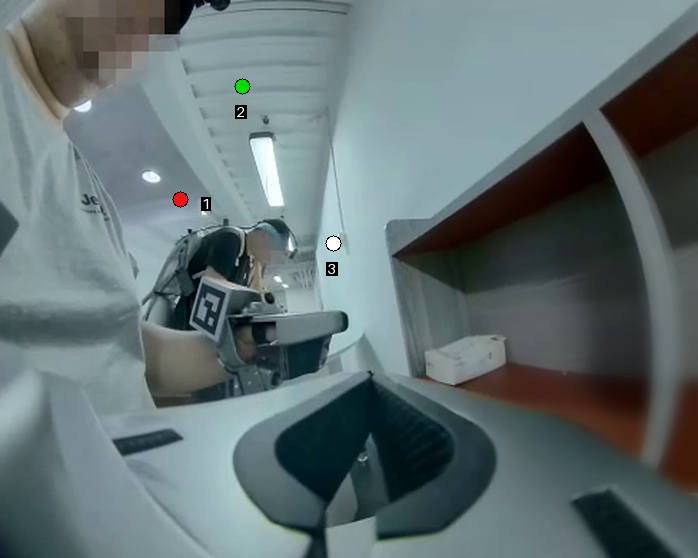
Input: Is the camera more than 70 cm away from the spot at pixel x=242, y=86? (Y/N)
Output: Y.
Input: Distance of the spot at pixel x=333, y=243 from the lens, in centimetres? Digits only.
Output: 191.8
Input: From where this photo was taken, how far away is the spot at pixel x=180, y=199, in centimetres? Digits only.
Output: 314.9
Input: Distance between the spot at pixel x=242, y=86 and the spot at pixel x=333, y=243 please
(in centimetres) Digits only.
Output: 150.6
